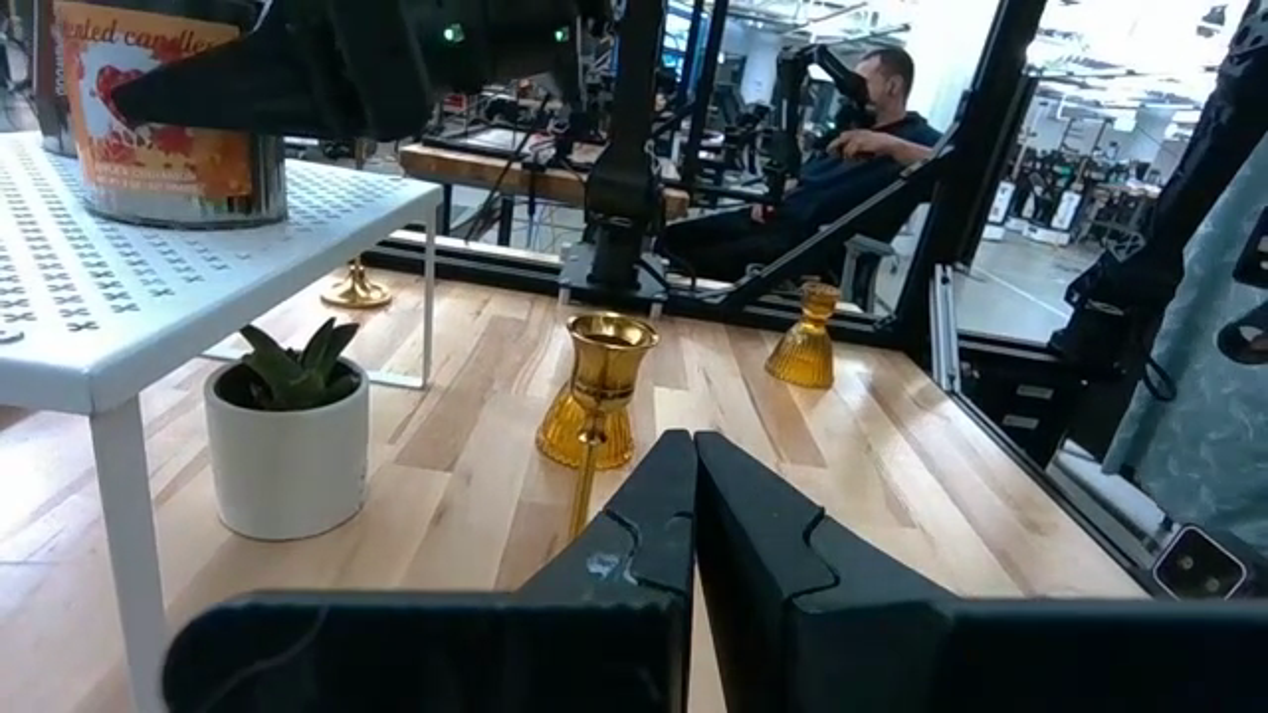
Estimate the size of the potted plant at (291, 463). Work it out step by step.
True span ≈ 9.8 cm
Edges: (283, 349), (297, 538)
Span in the image = √((297 − 283)² + (538 − 349)²) = 190 px
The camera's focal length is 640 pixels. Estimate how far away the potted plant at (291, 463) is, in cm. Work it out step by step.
Depth = focal length × true span / span in the image = 640 × 9.8 / 190 = 33.0 cm
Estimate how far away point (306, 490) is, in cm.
32.2
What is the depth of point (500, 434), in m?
0.46
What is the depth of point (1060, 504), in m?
0.51
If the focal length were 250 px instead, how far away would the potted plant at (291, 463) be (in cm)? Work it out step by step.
Depth = focal length × true span / span in the image = 250 × 9.8 / 190 = 12.9 cm
